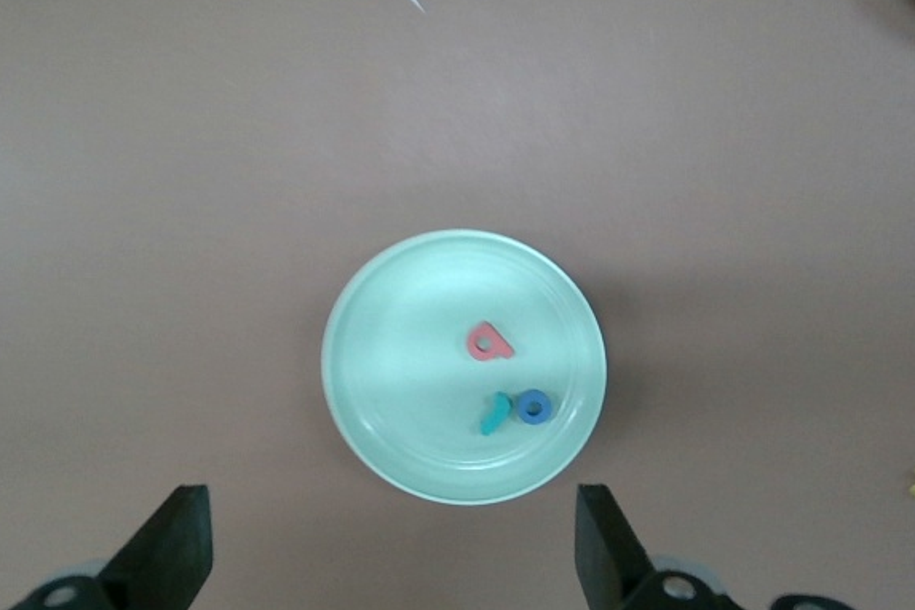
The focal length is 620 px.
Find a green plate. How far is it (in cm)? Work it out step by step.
Position in the image: (409, 396)
Endpoints: (323, 367), (606, 367)
Span in pixels = 606 − 323 = 283 px
Real span ≈ 19.7 cm
Depth = focal length × real span / span in pixels = 620 × 19.7 / 283 = 43.2 cm
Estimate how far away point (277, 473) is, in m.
0.479
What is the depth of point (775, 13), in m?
0.409
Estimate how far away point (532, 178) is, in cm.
43.6
